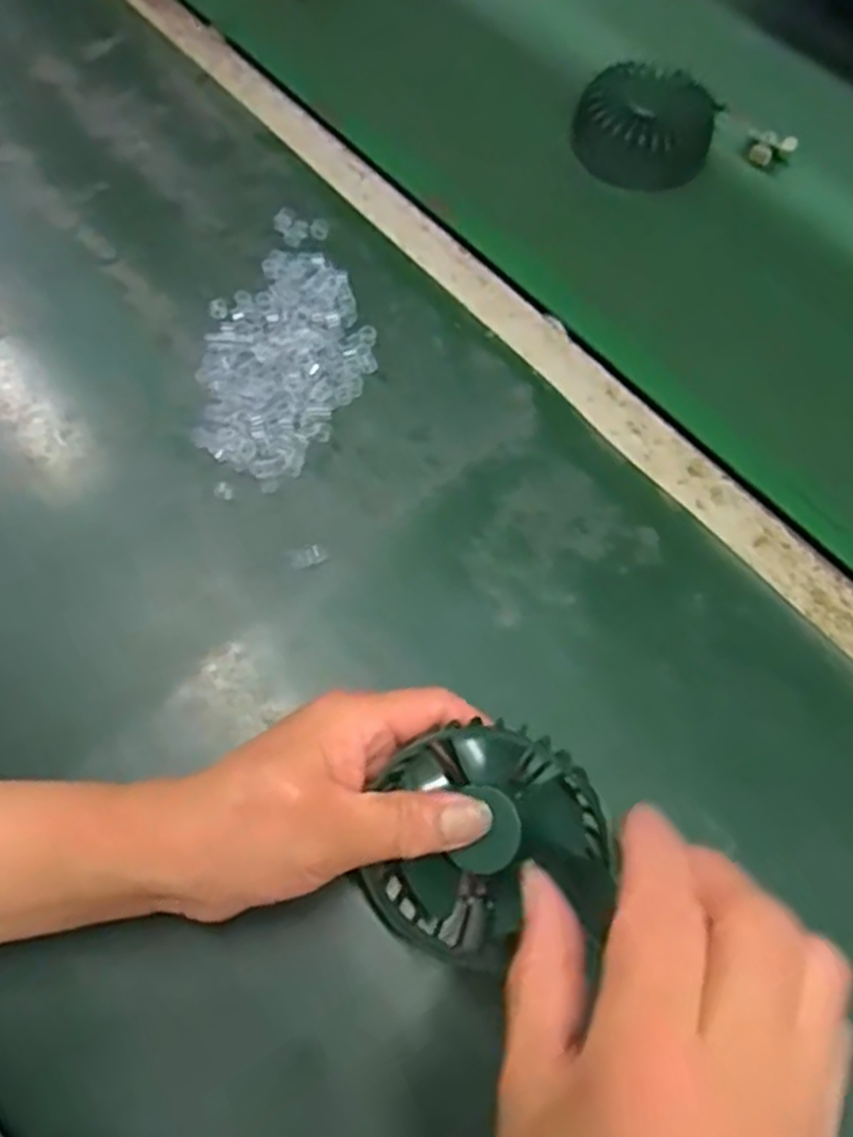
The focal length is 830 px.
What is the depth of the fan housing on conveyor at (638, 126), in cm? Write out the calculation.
Edge pixels: (574, 109), (723, 109)
Real span ≈ 9.5 cm
Span in the image = 723 − 574 = 149 px
Distance from the camera = focal length × real span ÷ span in the image = 830 × 9.5 ÷ 149 = 52.9 cm
